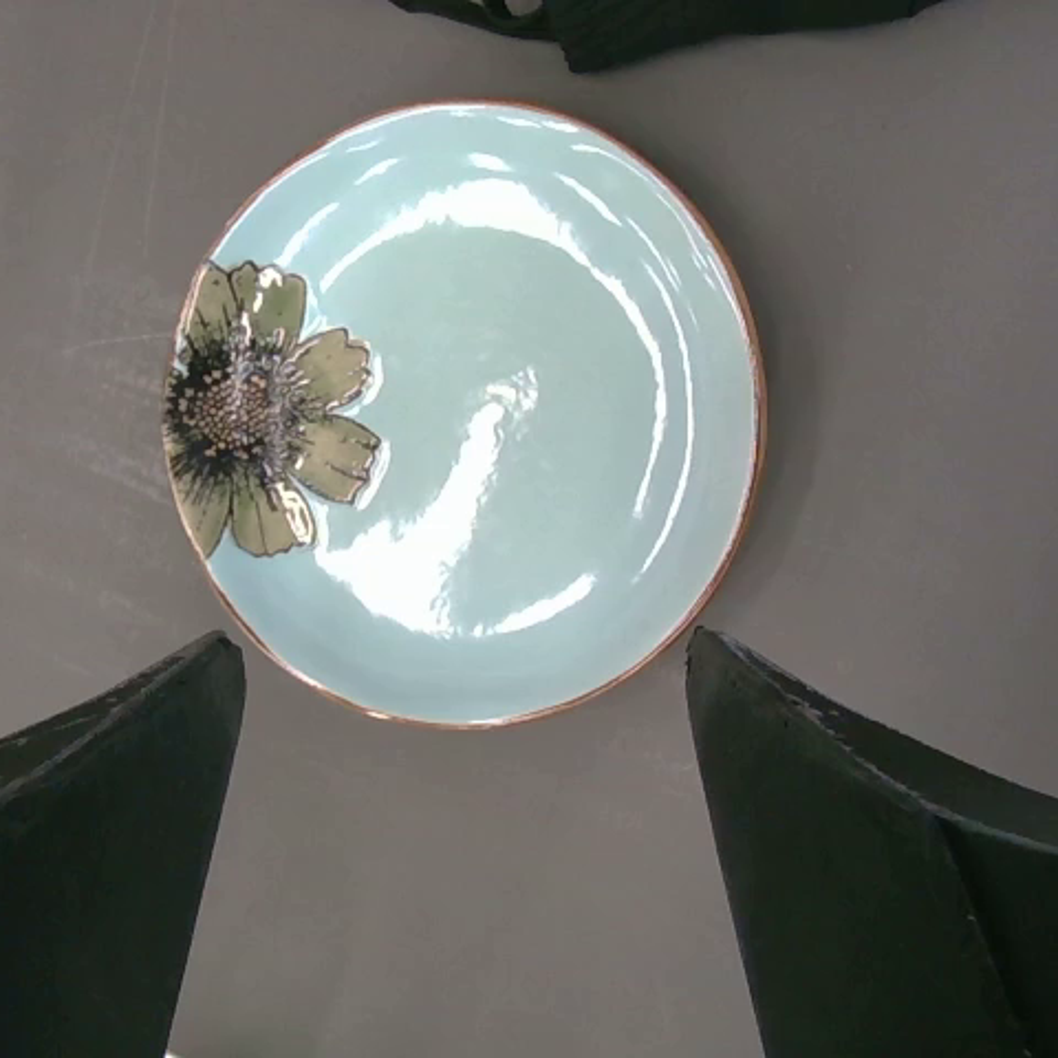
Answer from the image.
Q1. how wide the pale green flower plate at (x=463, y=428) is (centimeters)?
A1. 19.6 cm

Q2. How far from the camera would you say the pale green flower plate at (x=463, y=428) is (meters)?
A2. 0.290 m

